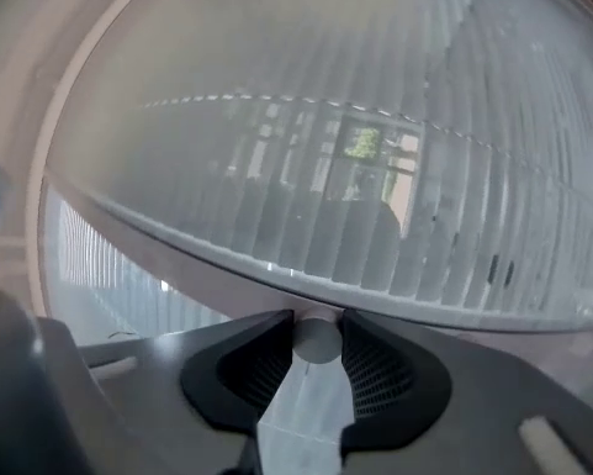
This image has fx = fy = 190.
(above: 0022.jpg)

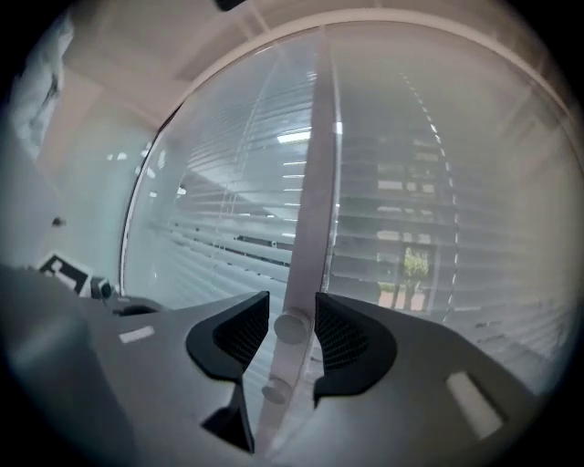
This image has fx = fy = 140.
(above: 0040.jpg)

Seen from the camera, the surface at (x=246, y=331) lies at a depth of 68 millimetres.
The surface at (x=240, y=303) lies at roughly 74 millimetres from the camera.
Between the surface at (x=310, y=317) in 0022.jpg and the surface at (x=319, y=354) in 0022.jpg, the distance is 25 millimetres.
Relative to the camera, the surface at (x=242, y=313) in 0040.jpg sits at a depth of 65 millimetres.
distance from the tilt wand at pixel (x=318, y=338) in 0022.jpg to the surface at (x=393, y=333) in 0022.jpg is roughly 48 millimetres
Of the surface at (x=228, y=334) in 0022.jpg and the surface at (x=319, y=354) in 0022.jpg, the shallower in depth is the surface at (x=228, y=334) in 0022.jpg.
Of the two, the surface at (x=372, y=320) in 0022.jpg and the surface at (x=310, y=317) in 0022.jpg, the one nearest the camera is the surface at (x=372, y=320) in 0022.jpg.
